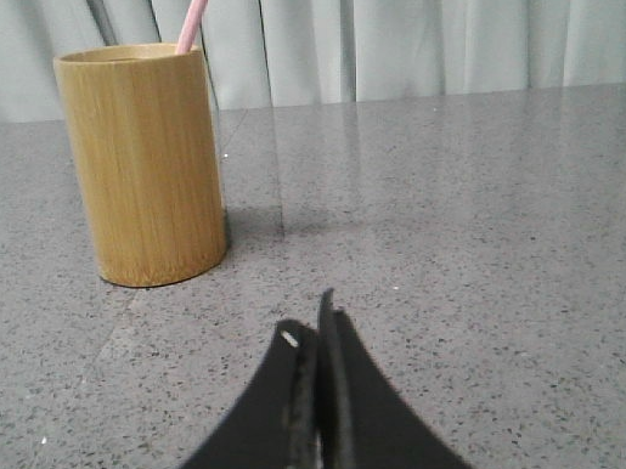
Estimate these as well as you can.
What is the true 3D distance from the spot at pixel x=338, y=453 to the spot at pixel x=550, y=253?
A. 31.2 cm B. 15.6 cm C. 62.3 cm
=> A.
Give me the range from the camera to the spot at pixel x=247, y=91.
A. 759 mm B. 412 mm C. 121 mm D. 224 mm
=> A.
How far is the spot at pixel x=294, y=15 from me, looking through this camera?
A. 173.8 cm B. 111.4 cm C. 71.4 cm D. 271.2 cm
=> C.
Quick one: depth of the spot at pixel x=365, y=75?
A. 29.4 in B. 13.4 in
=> A.
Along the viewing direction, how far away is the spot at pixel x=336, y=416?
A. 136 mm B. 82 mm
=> B.
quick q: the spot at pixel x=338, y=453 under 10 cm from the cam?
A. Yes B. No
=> A.
